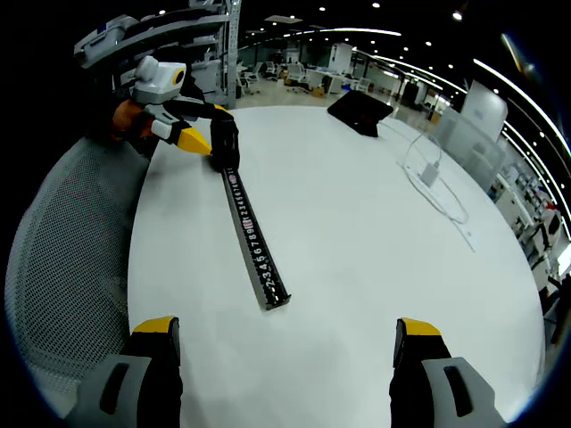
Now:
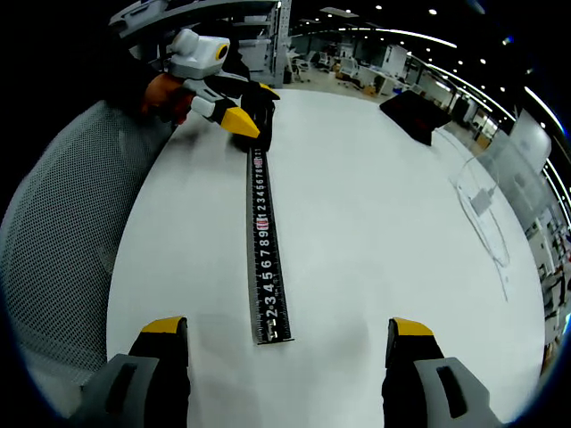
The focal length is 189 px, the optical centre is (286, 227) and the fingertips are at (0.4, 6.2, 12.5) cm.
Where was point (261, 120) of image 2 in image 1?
[229, 143]
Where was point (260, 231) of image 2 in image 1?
[247, 229]
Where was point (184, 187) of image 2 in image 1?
[172, 212]
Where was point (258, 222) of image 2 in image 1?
[244, 223]
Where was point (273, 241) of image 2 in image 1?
[259, 234]
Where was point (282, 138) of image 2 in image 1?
[248, 157]
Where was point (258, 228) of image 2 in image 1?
[245, 228]
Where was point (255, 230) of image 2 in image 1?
[244, 230]
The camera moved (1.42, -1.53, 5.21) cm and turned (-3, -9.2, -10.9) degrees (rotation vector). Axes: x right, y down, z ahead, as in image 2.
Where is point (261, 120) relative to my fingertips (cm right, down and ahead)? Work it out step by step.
In image 1: (229, 143)
Lens distortion: too large to triangulate
Depth by eye ≈ 22.8 cm
Right of the camera ≈ -3.4 cm
Down from the camera ≈ -14.6 cm
From the fingertips = (right, down, depth) − fingertips = (-3.4, -14.6, 22.8) − (0.4, 6.2, 12.5) = (-3.8, -20.8, 10.3) cm
Is that point where the fingertips would close? no
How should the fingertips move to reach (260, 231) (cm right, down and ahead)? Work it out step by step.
In image 1: (247, 229)
Lens distortion: small
With the camera's turn undone = (247, 229) rotated by (3, 9.2, 10.9) degrees = (279, 215)
Shift in x = 279 − 260 = 19 px
Pixels from centre = 279 − 286 = -7 px
Depth = (focal length × move right − pixels from centre × move ahead) ÷ shift = (189 × 1.42 − (-7) × 5.21) ÷ 19 = (268.38 − (-36.47)) ÷ 19 = 304.85 ÷ 19 = 16.0 cm
Right of the camera = (x − centre x) × depth ÷ focal length = (260 − 286) × 16.0 ÷ 189 = -2.2 cm
Down from the camera = (y − centre y) × depth ÷ focal length = (231 − 227) × 16.0 ÷ 189 = 0.3 cm
From the fingertips = (right, down, depth) − fingertips = (-2.2, 0.3, 16.0) − (0.4, 6.2, 12.5) = (-2.6, -5.9, 3.5) cm
Is that point where the fingertips would close? no
